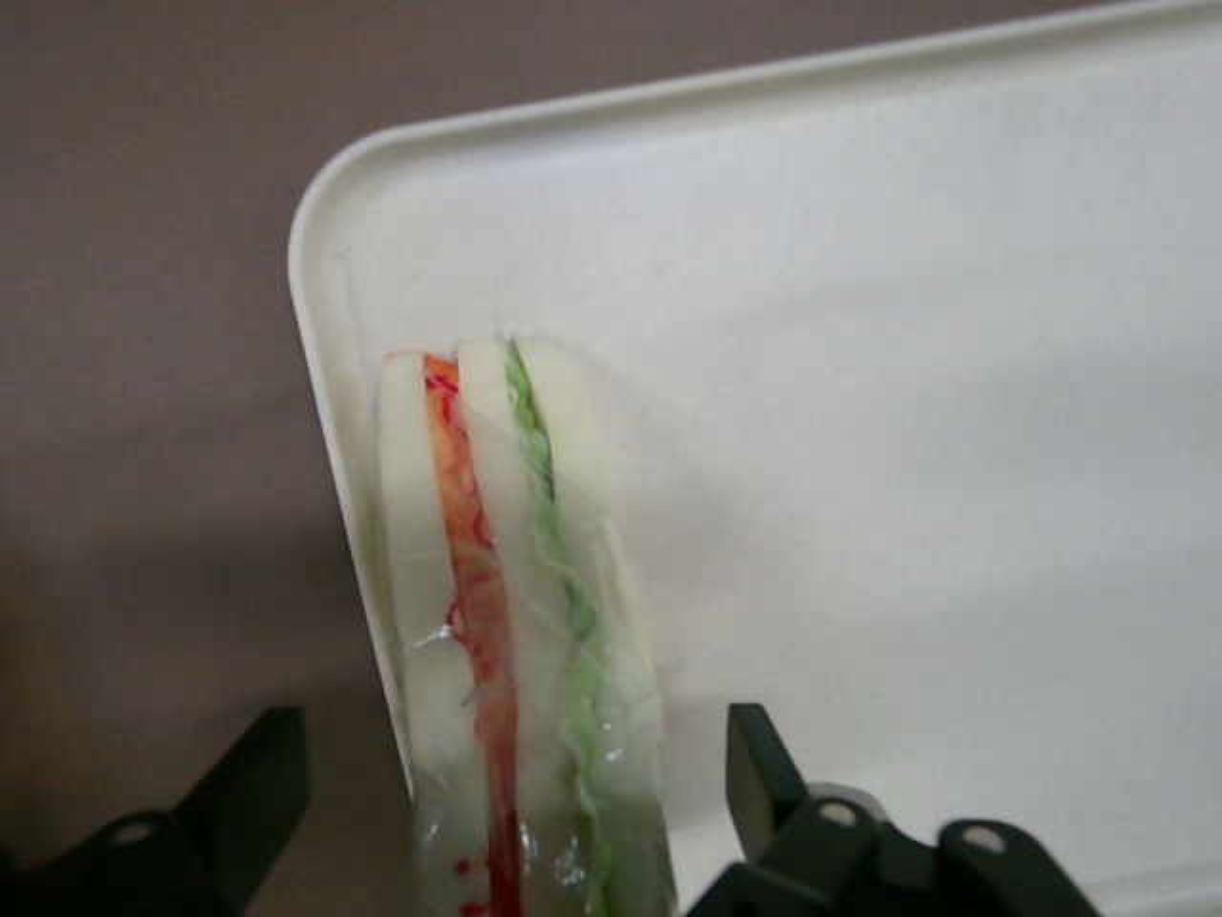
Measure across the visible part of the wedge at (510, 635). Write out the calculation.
Real size ~ 5.0 cm
Opposite edges: (394, 649), (642, 620)
Apparent size = sqrt((642 - 394)**2 + (649 - 620)**2) = 250 px
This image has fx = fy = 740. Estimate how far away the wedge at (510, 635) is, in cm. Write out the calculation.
Distance from the camera = focal length * real size / apparent size = 740 * 5.0 / 250 = 14.8 cm
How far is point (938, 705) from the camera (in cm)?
21.8
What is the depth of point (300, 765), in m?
0.138
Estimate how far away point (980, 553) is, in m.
0.213
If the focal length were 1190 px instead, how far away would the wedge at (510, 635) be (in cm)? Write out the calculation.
Distance from the camera = focal length * real size / apparent size = 1190 * 5.0 / 250 = 23.8 cm
